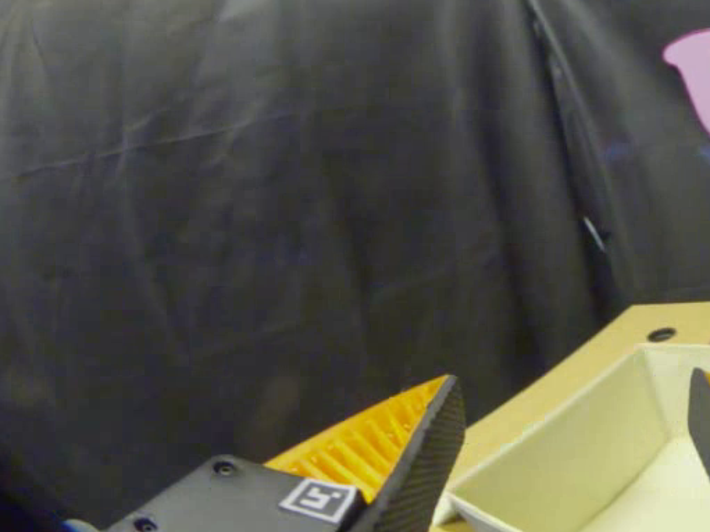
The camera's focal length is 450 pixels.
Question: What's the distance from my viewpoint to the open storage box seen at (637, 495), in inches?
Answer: Its depth is about 13.9 inches.

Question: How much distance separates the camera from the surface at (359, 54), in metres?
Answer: Its depth is about 0.881 metres.

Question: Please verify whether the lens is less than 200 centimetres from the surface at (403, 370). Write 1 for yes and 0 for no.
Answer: 1

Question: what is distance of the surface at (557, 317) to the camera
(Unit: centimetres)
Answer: Close to 101.9 centimetres.

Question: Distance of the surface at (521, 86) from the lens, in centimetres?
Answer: Roughly 102.4 centimetres.

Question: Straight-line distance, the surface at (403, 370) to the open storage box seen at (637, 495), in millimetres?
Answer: I'd say 561 millimetres.

